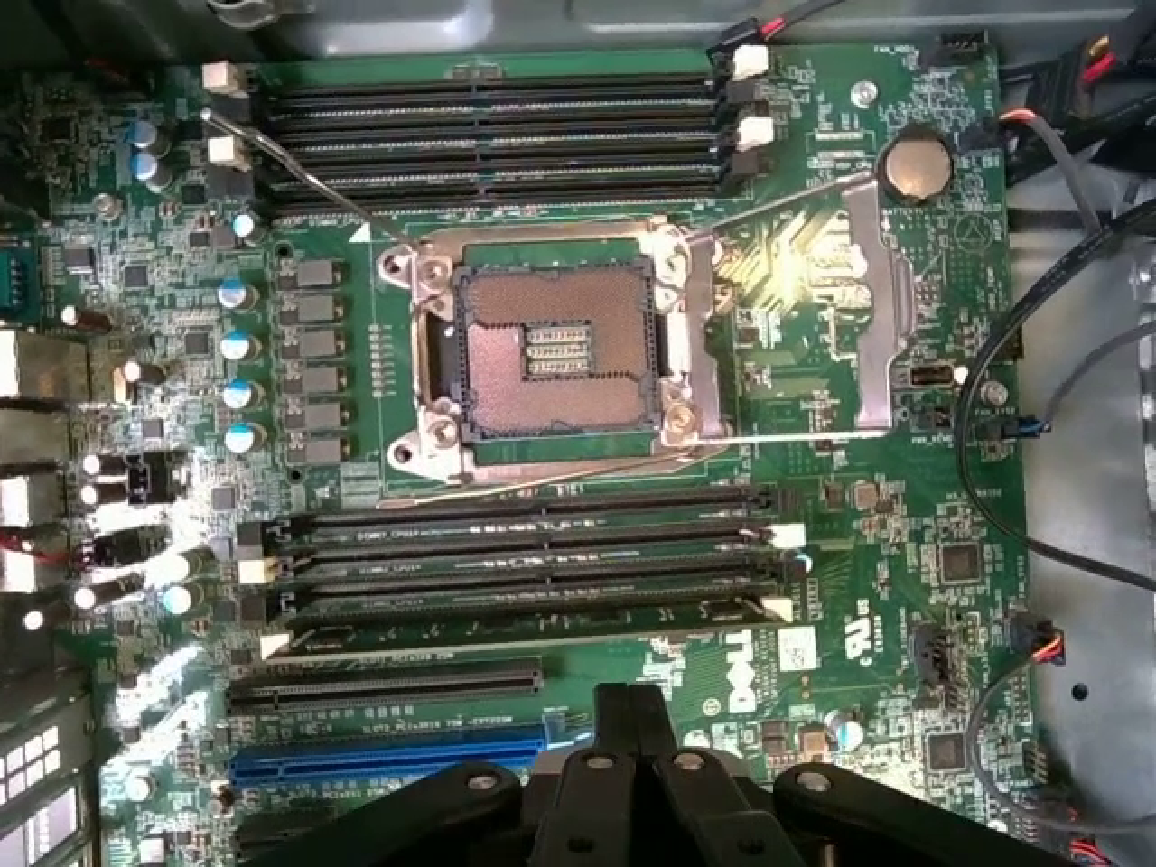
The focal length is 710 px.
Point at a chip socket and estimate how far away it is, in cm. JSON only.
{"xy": [560, 344], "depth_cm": 21.4}
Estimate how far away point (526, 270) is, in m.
0.212
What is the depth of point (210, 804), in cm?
20.6
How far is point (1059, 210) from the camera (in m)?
0.238
